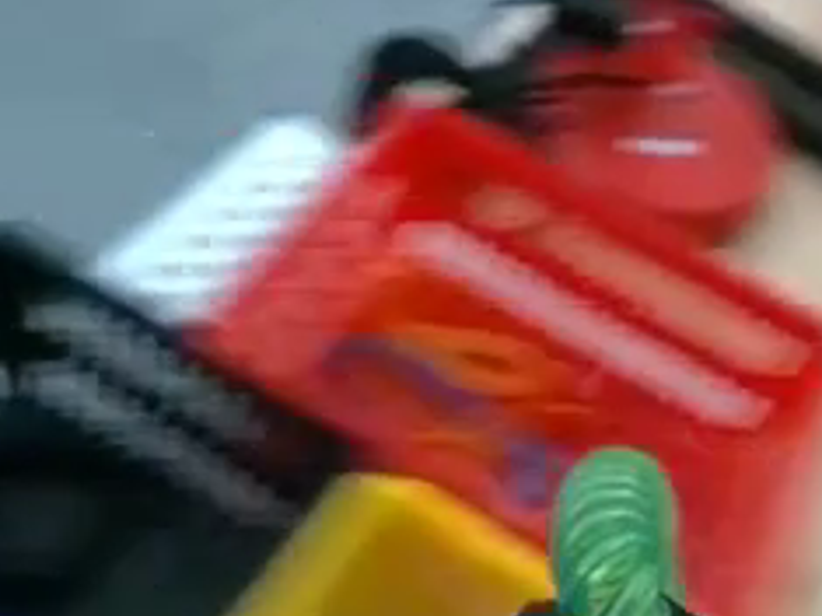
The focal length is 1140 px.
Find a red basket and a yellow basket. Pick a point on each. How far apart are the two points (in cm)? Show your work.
Red basket: at (477, 313), depth ≈ 35.7 cm
Yellow basket: at (400, 582), depth ≈ 27.4 cm
Difference in the image plane ≈ 7.6 cm
Depth difference = 35.7 − 27.4 = 8.3 cm
Distance = √(difference in the image plane² + depth difference²) = √(7.6² + 8.3²) = 11.3 cm
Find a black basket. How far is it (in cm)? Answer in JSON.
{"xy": [12, 414], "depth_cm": 29.5}
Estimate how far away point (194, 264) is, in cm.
35.1
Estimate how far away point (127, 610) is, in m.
0.285
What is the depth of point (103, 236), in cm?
156.9
